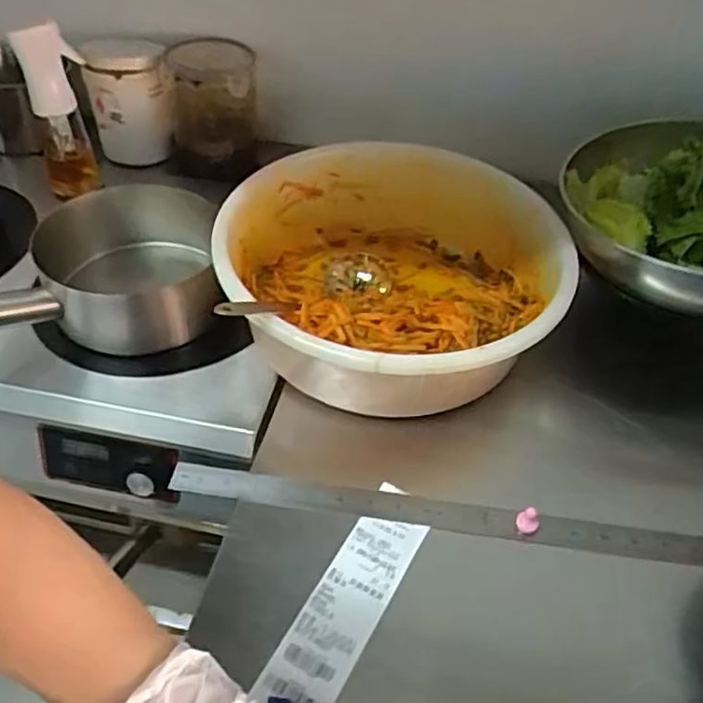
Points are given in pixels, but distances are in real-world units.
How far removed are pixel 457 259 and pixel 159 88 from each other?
45.8 centimetres

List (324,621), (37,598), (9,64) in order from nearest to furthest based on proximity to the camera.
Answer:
(37,598)
(324,621)
(9,64)

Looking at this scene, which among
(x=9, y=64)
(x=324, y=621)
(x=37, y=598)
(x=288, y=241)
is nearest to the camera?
(x=37, y=598)

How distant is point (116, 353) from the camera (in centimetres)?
70.8

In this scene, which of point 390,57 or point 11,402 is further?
point 390,57

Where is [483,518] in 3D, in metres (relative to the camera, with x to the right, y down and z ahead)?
(0.116, 0.146, 0.586)

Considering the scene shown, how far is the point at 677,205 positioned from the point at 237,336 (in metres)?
0.476

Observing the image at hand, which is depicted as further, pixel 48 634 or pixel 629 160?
pixel 629 160

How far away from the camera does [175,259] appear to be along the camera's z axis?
83.7 cm

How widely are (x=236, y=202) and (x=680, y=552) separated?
53.4cm

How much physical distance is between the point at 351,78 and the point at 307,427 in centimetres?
70.2

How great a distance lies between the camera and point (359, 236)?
86.0cm

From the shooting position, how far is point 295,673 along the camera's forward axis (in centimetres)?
48.5

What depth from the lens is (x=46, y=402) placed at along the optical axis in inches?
25.99

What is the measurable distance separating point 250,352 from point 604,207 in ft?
1.312

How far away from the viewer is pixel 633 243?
2.136 feet

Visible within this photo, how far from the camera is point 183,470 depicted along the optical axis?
0.602 metres

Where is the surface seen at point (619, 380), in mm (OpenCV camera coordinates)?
(335, 36, 834)

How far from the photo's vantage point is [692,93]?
969mm

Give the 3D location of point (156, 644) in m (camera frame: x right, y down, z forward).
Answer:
(-0.100, 0.150, 0.341)

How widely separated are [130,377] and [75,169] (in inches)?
15.02

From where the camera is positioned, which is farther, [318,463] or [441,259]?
[441,259]

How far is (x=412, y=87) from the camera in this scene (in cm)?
107.0
